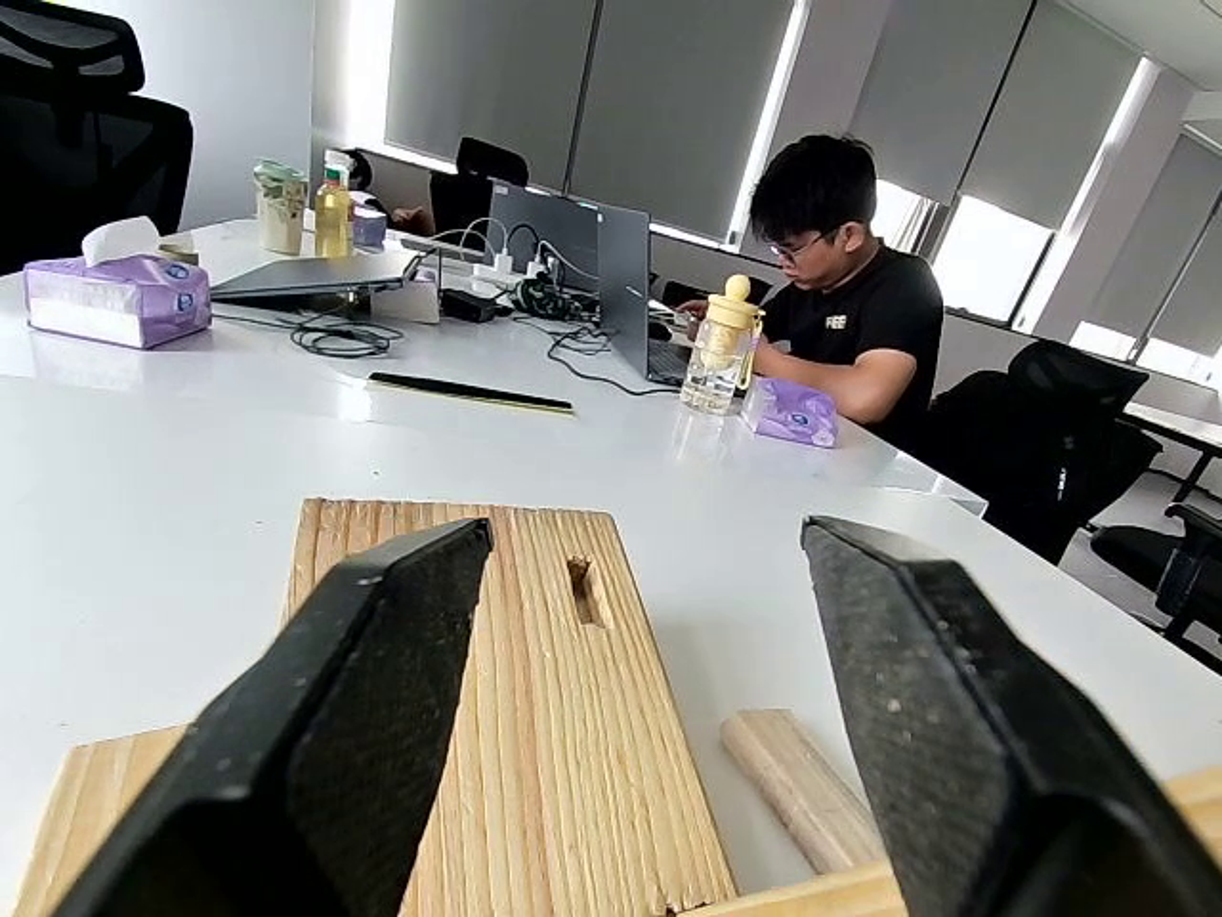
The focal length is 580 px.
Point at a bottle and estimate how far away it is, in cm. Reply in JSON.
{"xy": [718, 367], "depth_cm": 79.5}
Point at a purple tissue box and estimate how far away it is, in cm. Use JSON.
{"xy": [142, 300], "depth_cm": 51.4}
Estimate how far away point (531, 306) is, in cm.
110.4
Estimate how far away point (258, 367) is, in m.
0.560
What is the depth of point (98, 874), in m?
0.042
